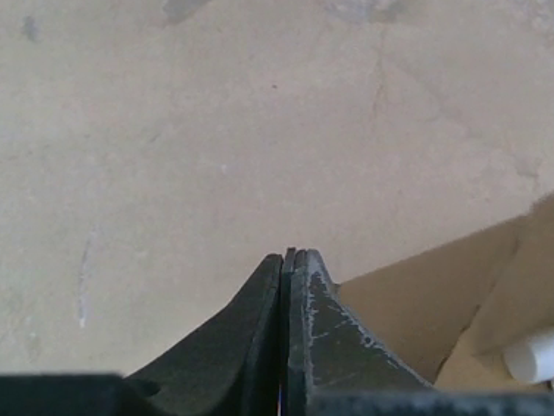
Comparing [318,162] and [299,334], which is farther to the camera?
[318,162]

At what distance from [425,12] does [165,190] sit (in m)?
0.159

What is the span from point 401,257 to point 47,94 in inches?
6.08

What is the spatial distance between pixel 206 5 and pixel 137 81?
48 mm

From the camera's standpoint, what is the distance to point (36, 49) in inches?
9.61

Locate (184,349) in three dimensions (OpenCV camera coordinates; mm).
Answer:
(-13, 20, 96)

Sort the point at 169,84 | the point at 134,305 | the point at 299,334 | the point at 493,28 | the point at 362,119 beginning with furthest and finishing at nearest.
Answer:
the point at 493,28, the point at 362,119, the point at 169,84, the point at 134,305, the point at 299,334

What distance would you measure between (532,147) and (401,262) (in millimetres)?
100

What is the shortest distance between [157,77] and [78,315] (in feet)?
0.315

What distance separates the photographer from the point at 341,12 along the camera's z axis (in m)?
0.290

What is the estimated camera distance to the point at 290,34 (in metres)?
0.279

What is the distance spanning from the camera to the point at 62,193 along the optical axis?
0.767ft

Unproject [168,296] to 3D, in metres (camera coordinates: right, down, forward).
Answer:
(-0.039, 0.031, 0.235)

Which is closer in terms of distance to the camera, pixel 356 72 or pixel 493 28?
pixel 356 72

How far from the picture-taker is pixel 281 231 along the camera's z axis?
254 mm

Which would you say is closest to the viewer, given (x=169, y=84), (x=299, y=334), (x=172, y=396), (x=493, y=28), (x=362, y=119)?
(x=172, y=396)

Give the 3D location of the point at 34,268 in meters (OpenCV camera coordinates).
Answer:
(-0.082, 0.020, 0.225)

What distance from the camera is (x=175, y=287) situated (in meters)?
0.237

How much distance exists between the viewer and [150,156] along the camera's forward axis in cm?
24.6

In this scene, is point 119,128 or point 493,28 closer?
point 119,128

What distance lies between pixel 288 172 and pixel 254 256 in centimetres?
3.8

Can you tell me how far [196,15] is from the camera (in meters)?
0.268

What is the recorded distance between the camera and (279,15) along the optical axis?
280 millimetres
